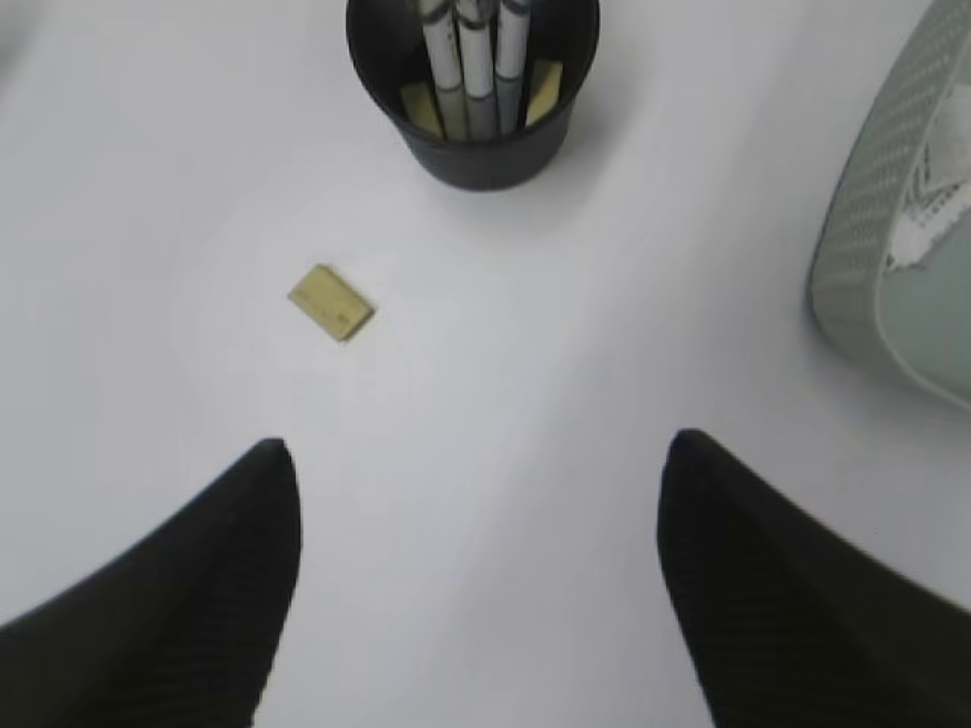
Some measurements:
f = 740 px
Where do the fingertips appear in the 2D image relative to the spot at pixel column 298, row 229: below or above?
Below.
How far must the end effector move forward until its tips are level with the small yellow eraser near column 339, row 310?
20.9 centimeters.
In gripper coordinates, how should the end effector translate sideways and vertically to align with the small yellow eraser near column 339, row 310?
Left by 6.0 centimeters, down by 5.4 centimeters.
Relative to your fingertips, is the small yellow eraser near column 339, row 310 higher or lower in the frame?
Higher.
